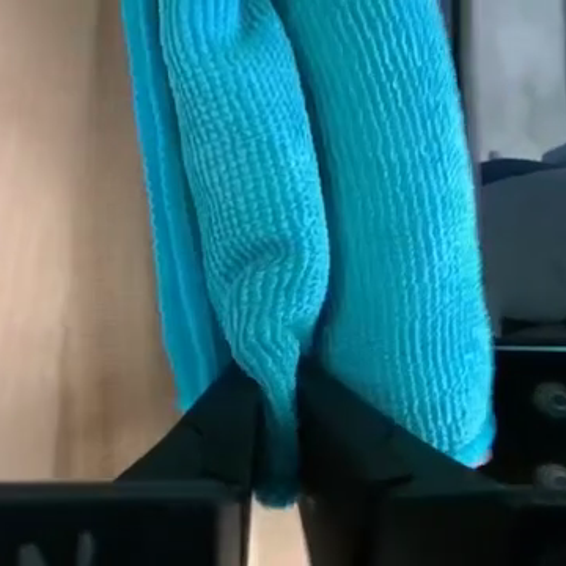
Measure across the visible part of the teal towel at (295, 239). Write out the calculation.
Physical size ≈ 6.2 cm
Endpoints: (157, 257), (473, 218)
Size in pixels = √((473 - 157)² + (257 - 218)²) = 318 px
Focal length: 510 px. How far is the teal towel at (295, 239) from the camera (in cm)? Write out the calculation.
Depth = focal length · physical size / size in pixels = 510 · 6.2 / 318 = 9.9 cm
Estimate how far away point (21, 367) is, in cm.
9.3
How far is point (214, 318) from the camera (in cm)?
9.8
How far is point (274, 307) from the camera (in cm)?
9.0
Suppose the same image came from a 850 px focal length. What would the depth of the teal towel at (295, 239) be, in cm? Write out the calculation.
Depth = focal length · physical size / size in pixels = 850 · 6.2 / 318 = 16.6 cm
